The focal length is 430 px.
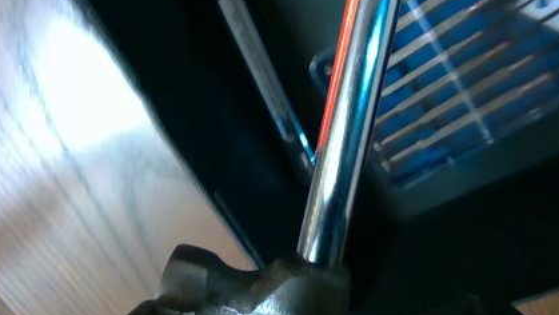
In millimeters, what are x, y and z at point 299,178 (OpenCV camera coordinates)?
(9, 10, 199)

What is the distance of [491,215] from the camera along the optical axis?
0.18 meters

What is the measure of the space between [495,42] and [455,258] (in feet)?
0.28

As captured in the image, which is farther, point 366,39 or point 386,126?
point 386,126

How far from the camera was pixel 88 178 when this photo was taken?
233mm

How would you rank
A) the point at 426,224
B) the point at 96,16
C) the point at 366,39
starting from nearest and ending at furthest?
1. the point at 366,39
2. the point at 96,16
3. the point at 426,224

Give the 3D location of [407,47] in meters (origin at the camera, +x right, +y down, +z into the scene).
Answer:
(0.052, -0.044, 0.175)

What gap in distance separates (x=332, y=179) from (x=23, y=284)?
263 mm

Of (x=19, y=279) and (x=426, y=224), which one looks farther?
(x=19, y=279)

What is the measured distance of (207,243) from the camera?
238mm

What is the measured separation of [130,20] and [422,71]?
0.369 feet

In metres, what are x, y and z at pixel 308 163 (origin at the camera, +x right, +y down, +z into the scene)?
(0.014, 0.003, 0.198)

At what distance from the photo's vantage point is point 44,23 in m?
0.20

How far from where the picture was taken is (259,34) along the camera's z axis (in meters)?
0.18

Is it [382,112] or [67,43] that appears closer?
[382,112]

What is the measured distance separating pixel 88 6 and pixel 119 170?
4.89 inches

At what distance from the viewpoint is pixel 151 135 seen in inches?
8.61

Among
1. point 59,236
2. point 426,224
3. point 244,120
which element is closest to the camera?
point 244,120

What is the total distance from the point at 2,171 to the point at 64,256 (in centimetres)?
5.9

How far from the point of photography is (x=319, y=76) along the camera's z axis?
188mm

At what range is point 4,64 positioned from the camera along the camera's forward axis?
0.21 m

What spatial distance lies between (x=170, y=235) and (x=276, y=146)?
3.55 inches

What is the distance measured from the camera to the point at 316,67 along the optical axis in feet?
0.61
